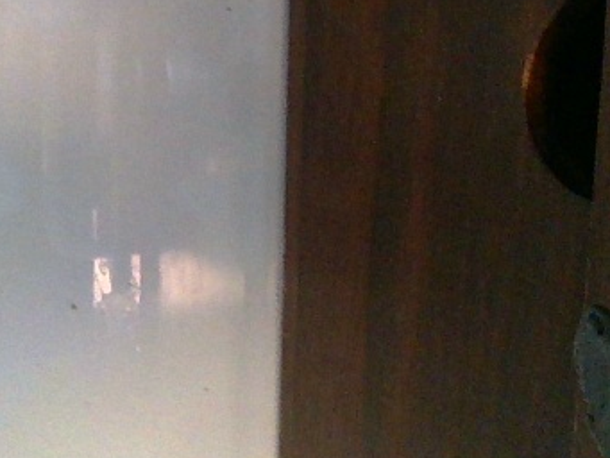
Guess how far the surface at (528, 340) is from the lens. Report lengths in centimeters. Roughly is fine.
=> 14 cm
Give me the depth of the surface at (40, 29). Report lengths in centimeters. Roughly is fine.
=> 18 cm
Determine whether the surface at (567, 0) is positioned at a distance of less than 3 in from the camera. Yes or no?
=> No
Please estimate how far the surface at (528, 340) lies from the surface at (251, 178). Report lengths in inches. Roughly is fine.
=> 4 in
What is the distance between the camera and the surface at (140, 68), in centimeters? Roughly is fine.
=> 19 cm
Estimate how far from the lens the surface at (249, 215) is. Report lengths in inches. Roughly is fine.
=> 9 in
